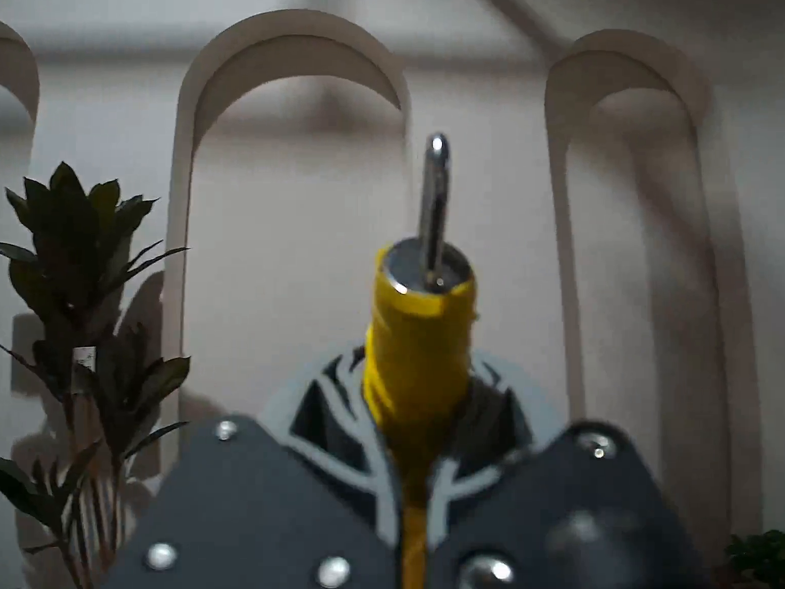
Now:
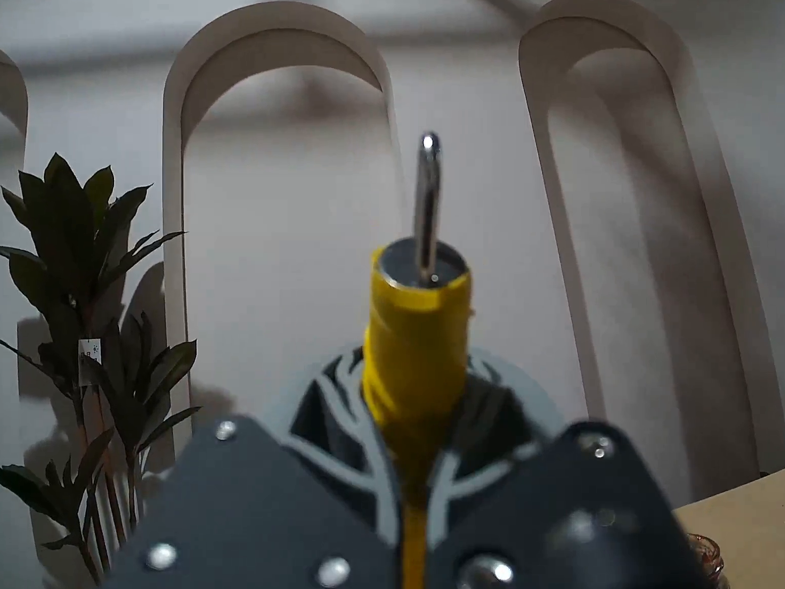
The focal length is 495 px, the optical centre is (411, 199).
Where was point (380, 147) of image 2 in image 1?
[394, 170]
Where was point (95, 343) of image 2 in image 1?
[89, 351]
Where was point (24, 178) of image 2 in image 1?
[28, 183]
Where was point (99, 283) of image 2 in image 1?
[97, 291]
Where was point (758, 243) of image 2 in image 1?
[762, 307]
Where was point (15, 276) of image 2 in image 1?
[13, 279]
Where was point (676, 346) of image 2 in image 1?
[666, 399]
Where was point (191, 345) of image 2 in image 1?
[184, 361]
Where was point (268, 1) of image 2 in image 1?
[294, 8]
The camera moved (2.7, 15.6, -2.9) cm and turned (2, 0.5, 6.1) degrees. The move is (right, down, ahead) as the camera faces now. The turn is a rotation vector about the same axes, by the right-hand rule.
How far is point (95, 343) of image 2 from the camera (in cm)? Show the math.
Same point in image 1: (89, 351)
Lens distortion: too large to triangulate
Depth by eye ≈ 128.4 cm
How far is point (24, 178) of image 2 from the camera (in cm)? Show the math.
Same point in image 1: (28, 183)
Lens distortion: too large to triangulate
Depth by eye ≈ 116.4 cm
